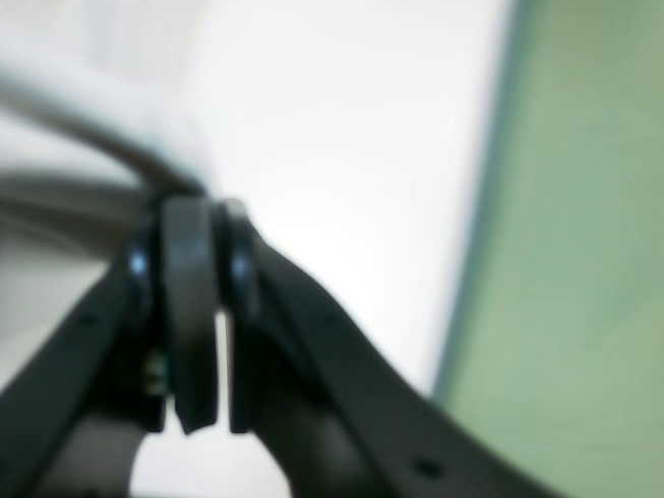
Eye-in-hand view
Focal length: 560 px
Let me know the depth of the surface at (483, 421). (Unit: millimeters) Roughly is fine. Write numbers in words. two hundred forty-eight millimetres
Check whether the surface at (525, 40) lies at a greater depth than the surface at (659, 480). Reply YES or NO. NO
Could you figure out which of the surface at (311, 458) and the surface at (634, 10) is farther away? the surface at (634, 10)
